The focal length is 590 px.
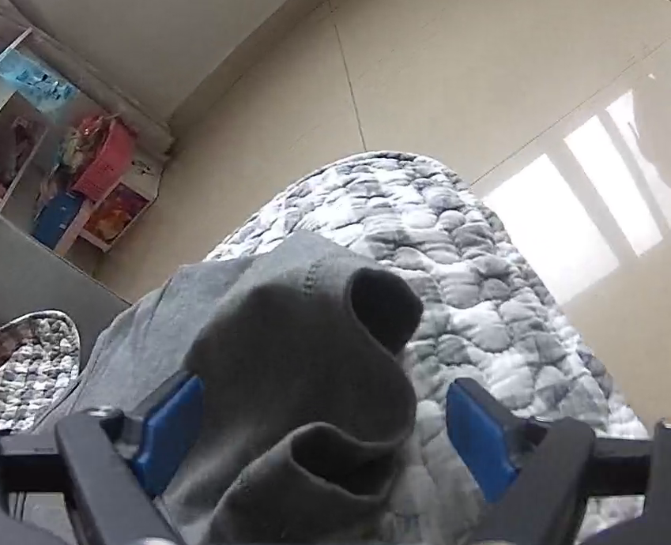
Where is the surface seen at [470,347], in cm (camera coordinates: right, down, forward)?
(4.5, 2.5, 19.3)

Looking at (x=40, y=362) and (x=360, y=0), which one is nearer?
(x=40, y=362)

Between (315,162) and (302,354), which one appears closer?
(302,354)

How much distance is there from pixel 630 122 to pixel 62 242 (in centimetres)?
176.3

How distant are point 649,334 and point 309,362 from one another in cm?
50.0

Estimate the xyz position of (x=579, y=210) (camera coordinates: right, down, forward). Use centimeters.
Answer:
(30.4, -7.5, 68.5)

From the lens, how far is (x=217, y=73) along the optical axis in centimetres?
203.3

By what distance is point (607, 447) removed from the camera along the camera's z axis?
84 millimetres

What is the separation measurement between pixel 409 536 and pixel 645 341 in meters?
0.486

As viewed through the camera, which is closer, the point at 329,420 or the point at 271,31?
the point at 329,420

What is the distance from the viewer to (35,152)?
5.966 feet

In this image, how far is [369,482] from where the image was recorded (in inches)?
5.81

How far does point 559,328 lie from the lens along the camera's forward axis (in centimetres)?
20.3

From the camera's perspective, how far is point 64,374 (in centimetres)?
66.8

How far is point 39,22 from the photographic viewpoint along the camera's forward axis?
182.1 centimetres

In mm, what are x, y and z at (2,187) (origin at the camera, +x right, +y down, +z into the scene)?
(-1103, -272, 1714)

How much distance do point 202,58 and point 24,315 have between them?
4.982 ft

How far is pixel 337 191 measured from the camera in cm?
29.4

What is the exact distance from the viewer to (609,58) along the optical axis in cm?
77.4

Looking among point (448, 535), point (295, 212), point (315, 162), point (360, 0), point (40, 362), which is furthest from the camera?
point (360, 0)

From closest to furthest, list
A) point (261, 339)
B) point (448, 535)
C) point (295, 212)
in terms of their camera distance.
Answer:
point (448, 535) → point (261, 339) → point (295, 212)

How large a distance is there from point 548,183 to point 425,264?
1.933ft

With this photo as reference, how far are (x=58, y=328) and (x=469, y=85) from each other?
0.793m
